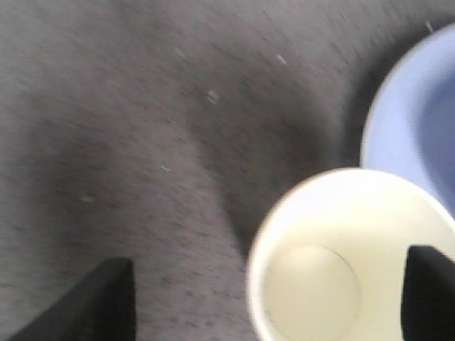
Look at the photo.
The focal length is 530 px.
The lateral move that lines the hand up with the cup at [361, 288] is 2 inches right.
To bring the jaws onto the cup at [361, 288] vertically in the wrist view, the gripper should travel 5 inches down.
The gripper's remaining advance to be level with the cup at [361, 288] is 6 inches.
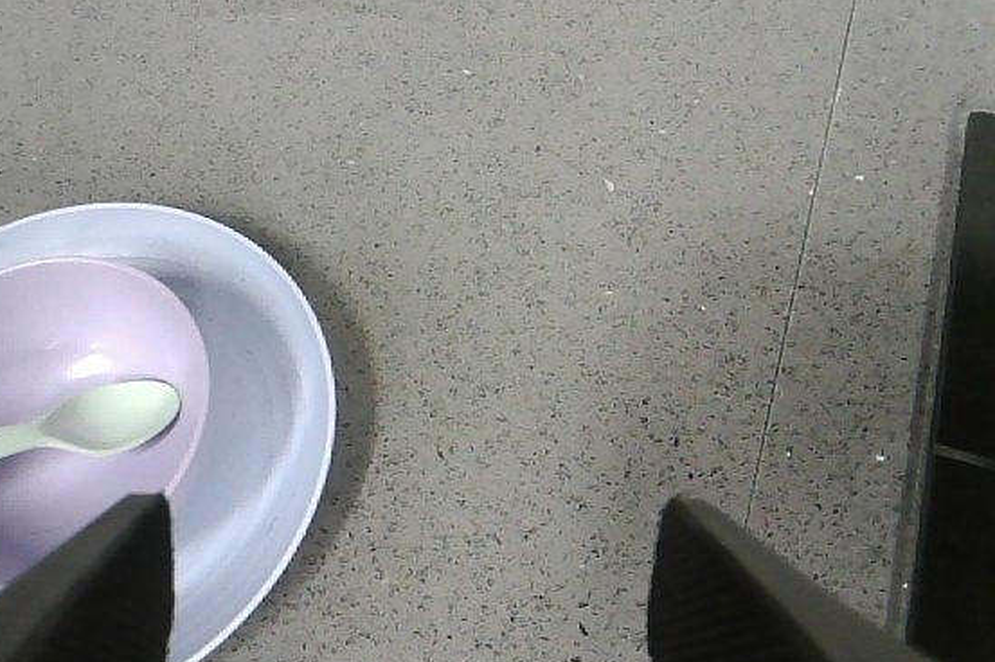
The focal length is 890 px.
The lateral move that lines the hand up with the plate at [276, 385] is 2 inches left.
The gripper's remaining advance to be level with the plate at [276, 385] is 9 inches.
